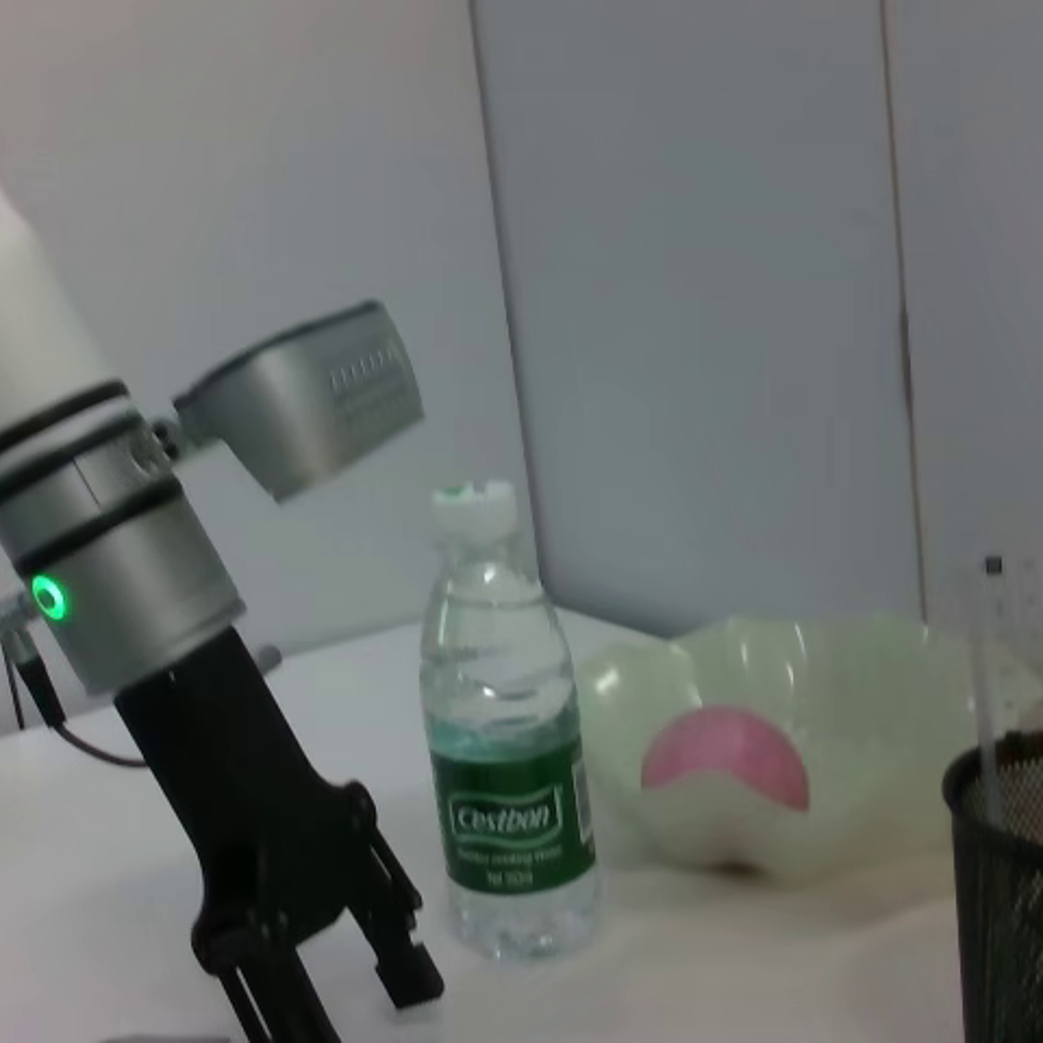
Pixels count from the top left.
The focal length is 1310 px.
Which way, left or right in the camera's view, would the bottle seen at (511,783) move if kicked on the side turned away from the peach?
[A] left [B] right
[B] right
In a swap of the bottle seen at (511,783) and the peach, is the peach's trip across the image toward the left or right?
[A] left [B] right
[A] left
